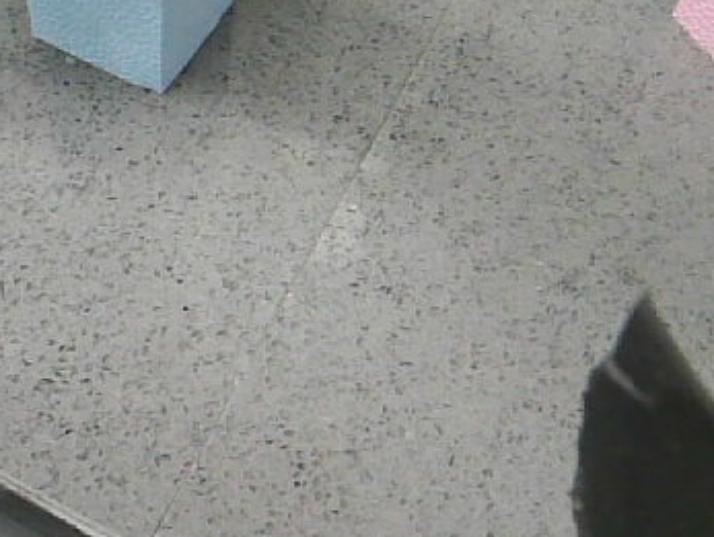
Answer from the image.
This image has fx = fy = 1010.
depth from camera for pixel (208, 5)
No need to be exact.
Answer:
Roughly 38 cm from the viewpoint.
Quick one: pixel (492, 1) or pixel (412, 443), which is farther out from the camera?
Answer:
I'd go with pixel (492, 1).
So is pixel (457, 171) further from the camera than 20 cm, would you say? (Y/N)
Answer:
Y
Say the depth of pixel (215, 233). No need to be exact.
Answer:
Approximately 35 cm.
